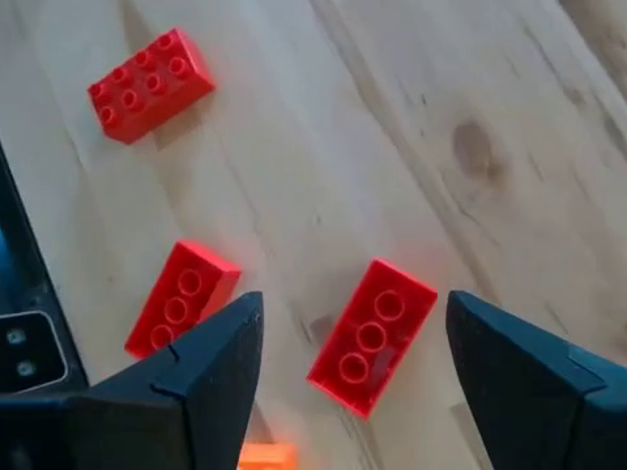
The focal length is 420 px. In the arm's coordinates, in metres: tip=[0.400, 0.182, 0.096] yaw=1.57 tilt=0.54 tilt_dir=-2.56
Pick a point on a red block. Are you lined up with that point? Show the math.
Red block: at (392, 302)
Where the gripper would land: (402, 292)
Error right in the image ≈ -0.005 m
Error up in the image ≈ -0.004 m
Image right, in the arm's axes = (cos(yaw), sin(yaw)) = (cos(1.57), sin(1.57)) = (0.001, 1.000)
Image up, in the arm's axes = (-sin(yaw), cos(yaw)) = (-1.000, 0.001)
Move = error right · image right + error up · image up = -0.005 · (0.001, 1.000) + (-0.004) · (-1.000, 0.001) = (0.004, -0.005) m
New position = tip + move = (0.400, 0.182) + (0.004, -0.005) = (0.404, 0.177) m
Length of the move = √(0.004² + (-0.005)²) = 0.006 m
Lined up (within 0.02 m)? 0.006 < 0.02, so yes
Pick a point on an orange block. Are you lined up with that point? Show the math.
Orange block: at (269, 452)
Where the gripper would land: (402, 292)
Error right in the image ≈ -0.067 m
Error up in the image ≈ -0.079 m
Image right, in the arm's axes = (cos(yaw), sin(yaw)) = (cos(1.57), sin(1.57)) = (0.001, 1.000)
Image up, in the arm's axes = (-sin(yaw), cos(yaw)) = (-1.000, 0.001)
Move = error right · image right + error up · image up = -0.067 · (0.001, 1.000) + (-0.079) · (-1.000, 0.001) = (0.079, -0.067) m
New position = tip + move = (0.400, 0.182) + (0.079, -0.067) = (0.479, 0.115) m
Length of the move = √(0.079² + (-0.067)²) = 0.104 m
Lined up (within 0.02 m)? 0.104 ≥ 0.02, so no
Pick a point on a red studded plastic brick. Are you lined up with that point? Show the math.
Red studded plastic brick: at (191, 291)
Where the gripper would land: (402, 292)
Error right in the image ≈ -0.104 m
Error up in the image ≈ -0.001 m
Image right, in the arm's axes = (cos(yaw), sin(yaw)) = (cos(1.57), sin(1.57)) = (0.001, 1.000)
Image up, in the arm's axes = (-sin(yaw), cos(yaw)) = (-1.000, 0.001)
Move = error right · image right + error up · image up = -0.104 · (0.001, 1.000) + (-0.001) · (-1.000, 0.001) = (0.001, -0.104) m
New position = tip + move = (0.400, 0.182) + (0.001, -0.104) = (0.401, 0.078) m
Length of the move = √(0.001² + (-0.104)²) = 0.104 m
Lined up (within 0.02 m)? 0.104 ≥ 0.02, so no
